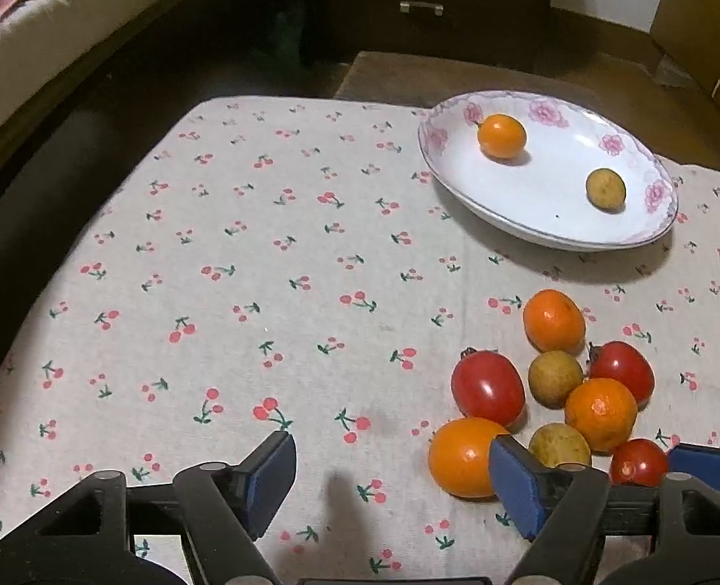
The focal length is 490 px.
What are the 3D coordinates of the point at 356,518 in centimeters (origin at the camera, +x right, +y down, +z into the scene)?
(-0.2, 9.2, 18.4)

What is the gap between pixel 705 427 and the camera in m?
0.207

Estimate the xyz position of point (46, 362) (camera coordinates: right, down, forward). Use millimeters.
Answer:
(-172, 34, 224)

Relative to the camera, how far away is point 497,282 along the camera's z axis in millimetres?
271

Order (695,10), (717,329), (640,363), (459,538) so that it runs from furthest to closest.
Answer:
(695,10) > (717,329) > (640,363) > (459,538)

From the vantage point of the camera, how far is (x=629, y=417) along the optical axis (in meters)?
0.186

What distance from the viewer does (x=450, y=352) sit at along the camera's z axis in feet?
0.782

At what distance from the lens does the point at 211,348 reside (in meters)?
0.235

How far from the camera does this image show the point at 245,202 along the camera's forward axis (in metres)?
0.311

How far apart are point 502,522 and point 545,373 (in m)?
0.070

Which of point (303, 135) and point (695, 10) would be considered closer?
point (303, 135)

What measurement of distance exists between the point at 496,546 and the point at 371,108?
344 millimetres

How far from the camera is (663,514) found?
0.224 ft

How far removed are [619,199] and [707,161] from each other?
2.915 feet

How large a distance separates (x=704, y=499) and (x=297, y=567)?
153 millimetres

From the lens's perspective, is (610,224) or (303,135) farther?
(303,135)

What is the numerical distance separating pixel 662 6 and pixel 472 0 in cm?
71.0

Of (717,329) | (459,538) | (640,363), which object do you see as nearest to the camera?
(459,538)

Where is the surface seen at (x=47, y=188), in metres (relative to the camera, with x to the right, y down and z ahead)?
(-0.224, -0.078, 0.292)

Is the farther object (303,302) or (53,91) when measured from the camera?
(53,91)

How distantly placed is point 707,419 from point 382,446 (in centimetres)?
18.0

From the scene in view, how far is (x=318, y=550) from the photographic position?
175 mm

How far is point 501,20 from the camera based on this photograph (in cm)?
92.6
